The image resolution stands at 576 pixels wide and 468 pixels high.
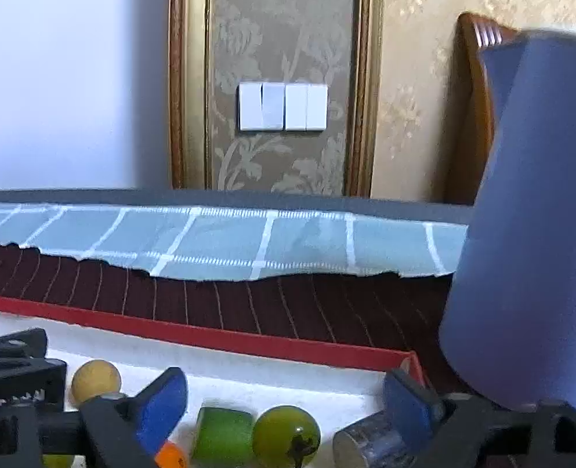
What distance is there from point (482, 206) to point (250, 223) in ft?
0.906

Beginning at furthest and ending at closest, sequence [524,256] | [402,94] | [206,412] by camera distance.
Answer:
1. [402,94]
2. [524,256]
3. [206,412]

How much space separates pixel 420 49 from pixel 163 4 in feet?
1.826

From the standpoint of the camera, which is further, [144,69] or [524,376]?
[144,69]

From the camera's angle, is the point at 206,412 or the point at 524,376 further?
the point at 524,376

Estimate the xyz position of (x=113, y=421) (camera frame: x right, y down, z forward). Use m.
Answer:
(-0.036, 0.038, 0.078)

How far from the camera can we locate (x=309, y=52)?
2.577 ft

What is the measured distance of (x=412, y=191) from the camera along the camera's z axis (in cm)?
100.3

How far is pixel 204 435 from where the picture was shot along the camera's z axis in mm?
181

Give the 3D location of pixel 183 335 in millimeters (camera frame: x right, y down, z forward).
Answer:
(-63, 60, 249)

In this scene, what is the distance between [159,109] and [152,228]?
0.461 m

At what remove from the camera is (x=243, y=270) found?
0.393m

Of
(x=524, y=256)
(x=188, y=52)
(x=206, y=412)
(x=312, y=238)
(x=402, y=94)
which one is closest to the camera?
(x=206, y=412)

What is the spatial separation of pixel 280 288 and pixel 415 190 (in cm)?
73.9

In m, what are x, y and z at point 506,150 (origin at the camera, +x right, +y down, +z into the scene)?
(0.130, -0.052, 0.233)

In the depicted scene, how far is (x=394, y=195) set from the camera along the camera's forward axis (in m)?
0.995

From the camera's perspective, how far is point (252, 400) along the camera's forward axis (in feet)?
0.773

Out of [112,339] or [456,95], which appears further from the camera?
[456,95]

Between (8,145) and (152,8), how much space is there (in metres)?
0.420

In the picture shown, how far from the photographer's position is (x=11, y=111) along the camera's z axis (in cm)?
76.1

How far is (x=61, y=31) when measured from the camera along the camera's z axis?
72.8 cm

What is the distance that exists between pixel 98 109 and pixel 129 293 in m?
0.621

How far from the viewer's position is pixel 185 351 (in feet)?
0.820
